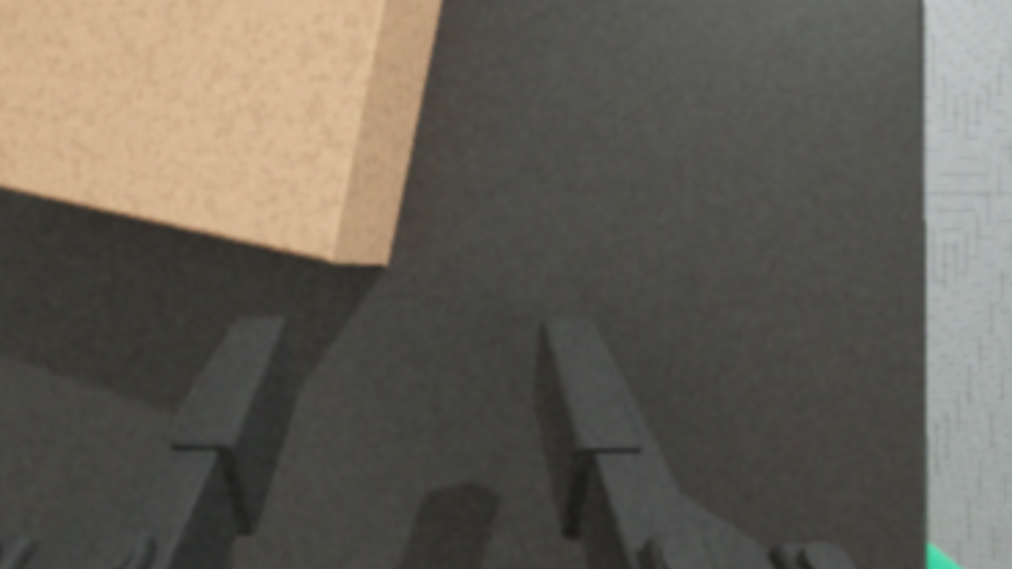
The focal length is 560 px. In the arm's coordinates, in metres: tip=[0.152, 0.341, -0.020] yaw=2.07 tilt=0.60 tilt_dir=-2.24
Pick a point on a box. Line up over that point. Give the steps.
Box: at (193, 37)
Spot straight below the gripper: (453, 340)
Gap right in the image: about -0.050 m
Gap up in the image: about 0.068 m
Image right, in the arm's axes = (cos(yaw), sin(yaw)) = (cos(2.07), sin(2.07)) = (-0.479, 0.878)
Image up, in the arm's axes = (-sin(yaw), cos(yaw)) = (-0.878, -0.479)
Move = gap right * image right + gap up * image up = -0.050 * (-0.479, 0.878) + 0.068 * (-0.878, -0.479) = (-0.036, -0.076) m
Goal = tip + move = (0.152, 0.341) + (-0.036, -0.076) = (0.116, 0.265) m
Length of the move = sqrt((-0.036)^2 + (-0.076)^2) = 0.084 m
Already lined up (within 0.02 m)? 0.084 >= 0.02, so no
